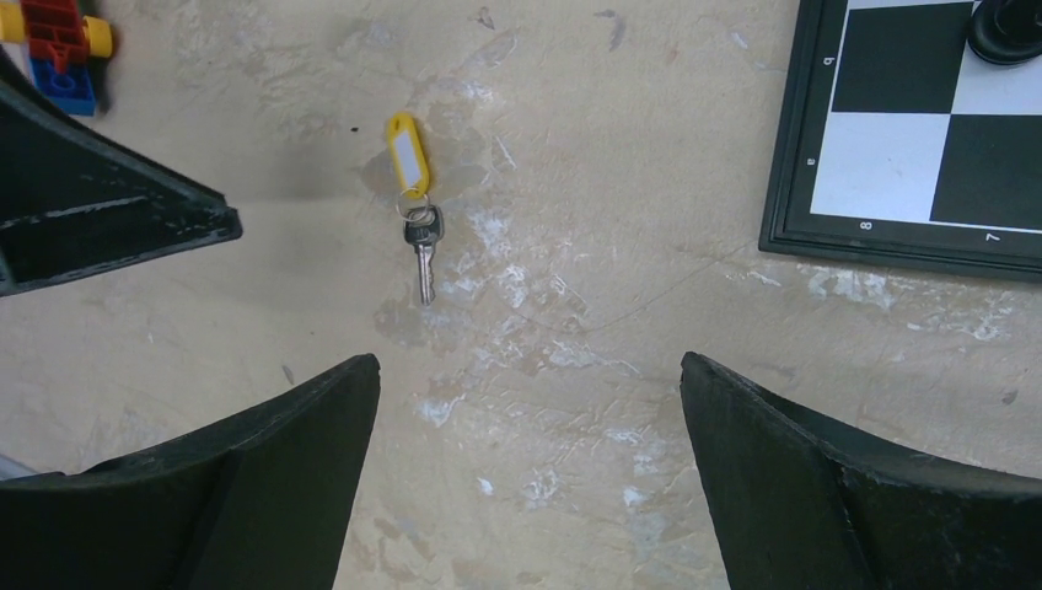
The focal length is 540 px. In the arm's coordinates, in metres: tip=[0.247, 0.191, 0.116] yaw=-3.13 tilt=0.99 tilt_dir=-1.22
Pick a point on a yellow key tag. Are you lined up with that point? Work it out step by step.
Yellow key tag: pixel (403, 135)
Going straight down, the gripper lands at: (631, 379)
Gap right in the picture ~ -0.116 m
Gap up in the picture ~ 0.128 m
Picture right, in the arm's axes = (cos(yaw), sin(yaw)) = (cos(-3.13), sin(-3.13)) = (-1.000, -0.012)
Picture up, in the arm's axes = (-sin(yaw), cos(yaw)) = (0.012, -1.000)
Move = gap right * picture right + gap up * picture up = -0.116 * (-1.000, -0.012) + 0.128 * (0.012, -1.000) = (0.118, -0.127) m
Goal = tip + move = (0.247, 0.191) + (0.118, -0.127) = (0.365, 0.064) m
Distance to move = sqrt(0.118**2 + (-0.127)**2) = 0.173 m
Lined up (within 0.02 m)? 0.173 >= 0.02, so no
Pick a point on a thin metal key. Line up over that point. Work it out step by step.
Thin metal key: pixel (424, 228)
Going straight down, the gripper lands at: (631, 379)
Gap right in the picture ~ -0.108 m
Gap up in the picture ~ 0.079 m
Picture right, in the arm's axes = (cos(yaw), sin(yaw)) = (cos(-3.13), sin(-3.13)) = (-1.000, -0.012)
Picture up, in the arm's axes = (-sin(yaw), cos(yaw)) = (0.012, -1.000)
Move = gap right * picture right + gap up * picture up = -0.108 * (-1.000, -0.012) + 0.079 * (0.012, -1.000) = (0.109, -0.078) m
Goal = tip + move = (0.247, 0.191) + (0.109, -0.078) = (0.356, 0.113) m
Distance to move = sqrt(0.109**2 + (-0.078)**2) = 0.134 m
Lined up before the move (within 0.02 m)? 0.134 >= 0.02, so no
